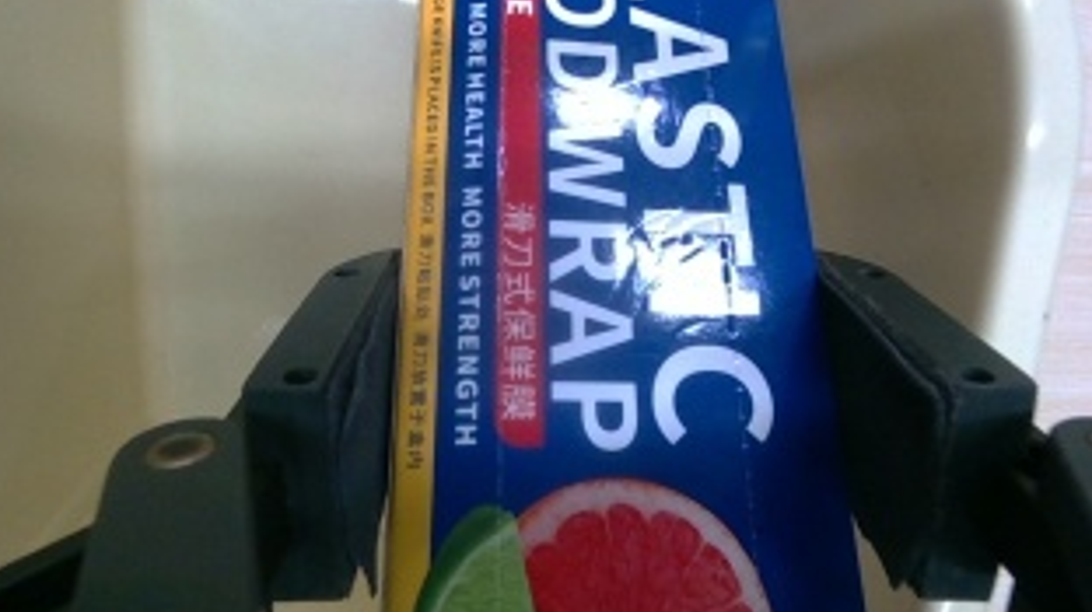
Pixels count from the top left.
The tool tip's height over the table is 126 millimeters.
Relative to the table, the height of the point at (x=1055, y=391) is 0 millimeters.
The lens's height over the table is 230 millimeters.
